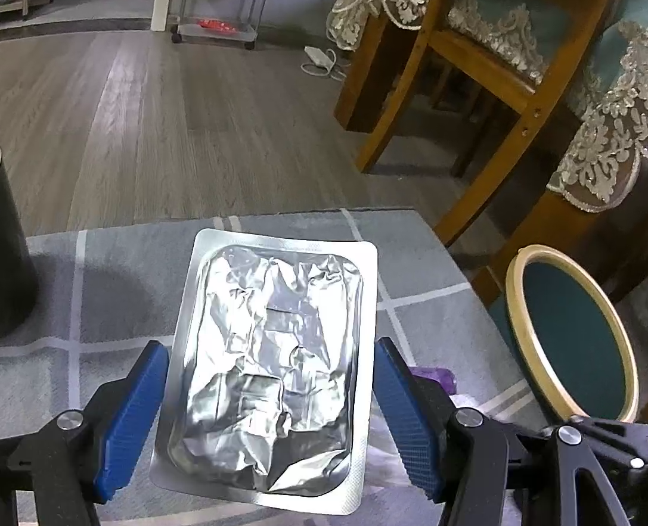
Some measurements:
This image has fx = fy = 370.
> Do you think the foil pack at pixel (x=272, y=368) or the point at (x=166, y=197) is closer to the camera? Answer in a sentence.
The closer one is the foil pack at pixel (x=272, y=368).
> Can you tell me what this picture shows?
A gripper with blue pads is positioned around a shiny silver foil pack on a grey checked cloth, with a wood-look floor and wooden furniture draped in lace behind it.
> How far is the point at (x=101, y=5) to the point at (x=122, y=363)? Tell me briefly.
Just about 85.2 inches.
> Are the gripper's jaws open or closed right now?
The gripper is open, with its two jaws spread well apart.
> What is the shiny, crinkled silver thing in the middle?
A foil-covered rectangular pack
